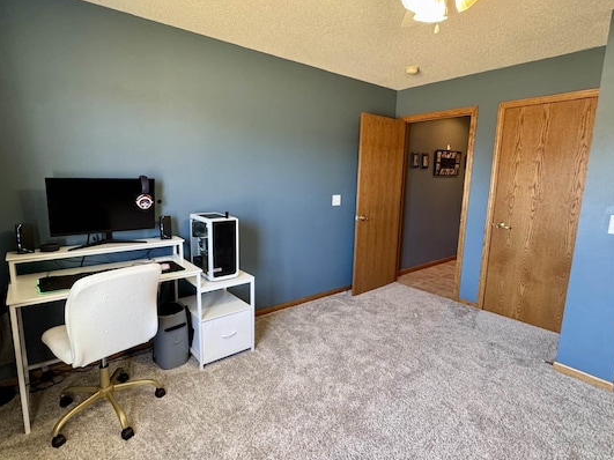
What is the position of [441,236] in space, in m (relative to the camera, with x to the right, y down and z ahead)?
(2.08, 0.10, 5.18)

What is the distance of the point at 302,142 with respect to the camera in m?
3.26

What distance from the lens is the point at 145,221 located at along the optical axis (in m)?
2.29

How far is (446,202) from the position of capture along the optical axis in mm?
5117

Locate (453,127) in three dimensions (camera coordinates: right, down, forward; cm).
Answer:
(214, -150, 488)

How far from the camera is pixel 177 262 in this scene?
2.37 m

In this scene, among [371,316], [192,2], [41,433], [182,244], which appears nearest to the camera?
[41,433]

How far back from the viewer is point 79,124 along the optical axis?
82.5 inches

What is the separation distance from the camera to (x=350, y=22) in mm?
2289

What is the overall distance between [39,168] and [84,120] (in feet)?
1.36

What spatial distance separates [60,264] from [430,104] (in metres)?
3.85

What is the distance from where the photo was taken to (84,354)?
1548 millimetres

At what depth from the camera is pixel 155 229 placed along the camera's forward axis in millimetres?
2451

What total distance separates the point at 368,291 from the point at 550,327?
5.68 ft

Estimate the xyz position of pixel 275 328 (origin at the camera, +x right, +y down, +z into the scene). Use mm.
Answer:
(-286, 891, 2935)

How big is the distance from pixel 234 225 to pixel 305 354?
3.72 ft

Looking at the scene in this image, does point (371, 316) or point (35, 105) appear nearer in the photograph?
point (35, 105)

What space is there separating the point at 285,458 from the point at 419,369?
122 centimetres

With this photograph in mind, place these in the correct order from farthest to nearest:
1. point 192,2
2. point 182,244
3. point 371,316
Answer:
point 371,316
point 182,244
point 192,2

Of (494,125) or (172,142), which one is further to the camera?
(494,125)

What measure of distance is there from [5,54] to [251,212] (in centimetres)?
191

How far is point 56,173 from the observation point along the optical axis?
2.06 metres

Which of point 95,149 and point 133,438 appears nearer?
point 133,438
